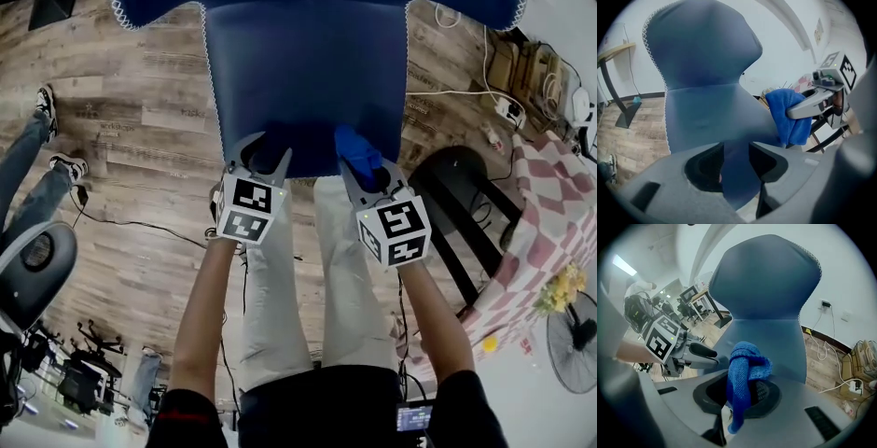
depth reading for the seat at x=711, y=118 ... 175 millimetres
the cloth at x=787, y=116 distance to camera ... 121 millimetres
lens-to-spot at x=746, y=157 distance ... 135 millimetres
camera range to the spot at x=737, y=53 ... 241 millimetres
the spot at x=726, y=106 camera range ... 224 millimetres
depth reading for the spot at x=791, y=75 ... 1008 millimetres
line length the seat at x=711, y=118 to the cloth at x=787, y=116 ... 187 millimetres
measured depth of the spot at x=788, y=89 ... 118 millimetres
